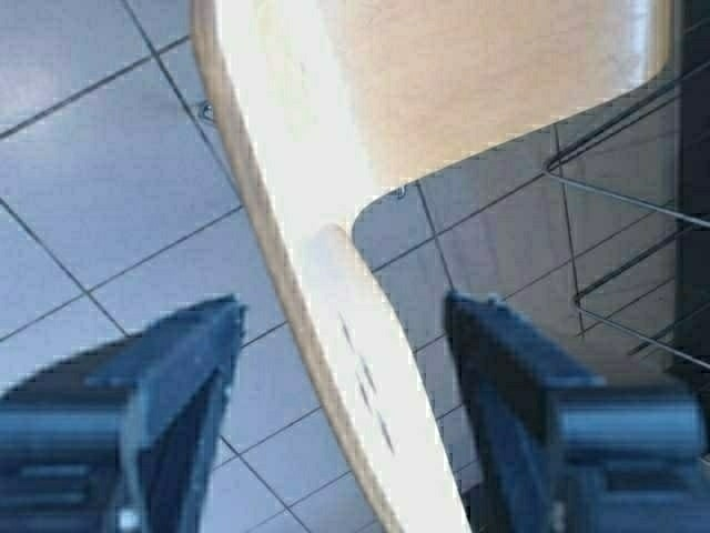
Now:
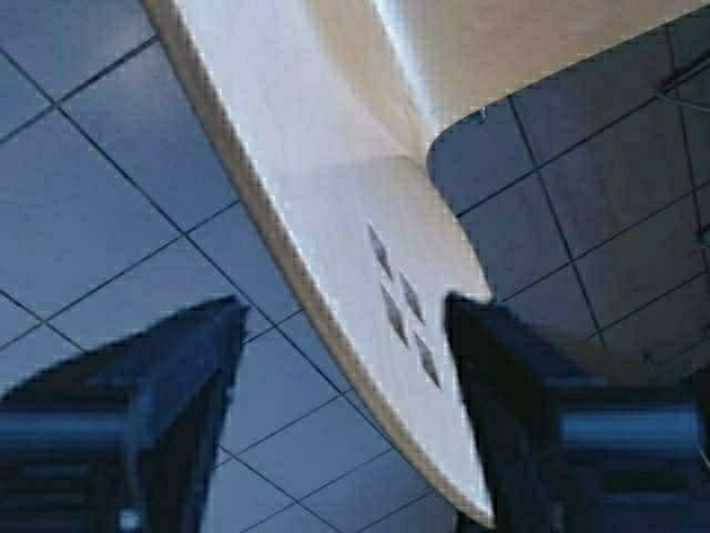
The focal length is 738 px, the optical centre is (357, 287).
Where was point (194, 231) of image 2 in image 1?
[99, 287]
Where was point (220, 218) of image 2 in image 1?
[127, 274]
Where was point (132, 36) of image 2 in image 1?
[50, 92]
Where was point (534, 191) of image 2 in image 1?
[432, 256]
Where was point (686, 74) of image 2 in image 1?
[567, 157]
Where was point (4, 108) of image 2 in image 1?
out of view
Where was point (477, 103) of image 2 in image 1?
[401, 181]
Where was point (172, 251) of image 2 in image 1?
[74, 307]
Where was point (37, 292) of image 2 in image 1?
out of view
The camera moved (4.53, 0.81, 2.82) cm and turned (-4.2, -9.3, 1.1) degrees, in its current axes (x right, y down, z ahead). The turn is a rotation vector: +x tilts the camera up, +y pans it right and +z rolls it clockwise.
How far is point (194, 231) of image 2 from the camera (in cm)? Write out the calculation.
Match in image 1: (99, 287)
Lens distortion: small
Without the rotation = (99, 287) rotated by (4.2, 9.3, -1.1) degrees = (226, 237)
Parallax in x = 226 - 194 = 32 px
Pixels from centre = 226 - 357 = -131 px
Depth = (focal length * move right - pixels from centre * move ahead) / parallax = (738 * 4.53 - (-131) * 2.82) / 32 = (3343.14 - (-369.42)) / 32 = 3712.56 / 32 = 116.0 cm
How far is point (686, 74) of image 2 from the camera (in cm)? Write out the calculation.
Match in image 1: (567, 157)
Lens distortion: small
Without the rotation = (567, 157) rotated by (4.2, 9.3, -1.1) degrees = (706, 85)
Parallax in x = 706 - 686 = 20 px
Pixels from centre = 706 - 357 = 349 px
Depth = (focal length * move right - pixels from centre * move ahead) / parallax = (738 * 4.53 - 349 * 2.82) / 20 = (3343.14 - 984.18) / 20 = 2358.96 / 20 = 117.9 cm
